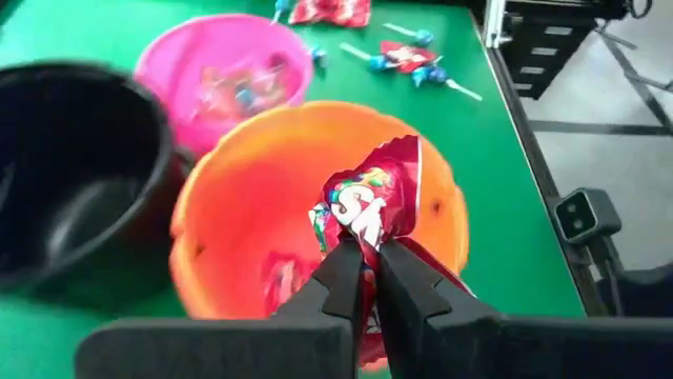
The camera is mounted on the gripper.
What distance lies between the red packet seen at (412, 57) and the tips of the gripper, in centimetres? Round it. I'd put it at 44 cm.
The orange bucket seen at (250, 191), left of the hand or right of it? Hmm, left.
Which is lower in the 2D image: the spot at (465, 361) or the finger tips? The spot at (465, 361) is lower in the 2D image.
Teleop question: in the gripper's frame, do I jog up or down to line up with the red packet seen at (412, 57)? In gripper coordinates, the vertical direction toward the red packet seen at (412, 57) is up.
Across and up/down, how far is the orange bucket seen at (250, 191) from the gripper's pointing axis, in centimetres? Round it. The gripper should go 8 cm to the left and 4 cm down.
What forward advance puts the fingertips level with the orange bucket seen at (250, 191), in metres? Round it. That'd be 0.16 m.
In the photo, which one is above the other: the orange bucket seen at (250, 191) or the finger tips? The orange bucket seen at (250, 191) appears above the finger tips in the photo.
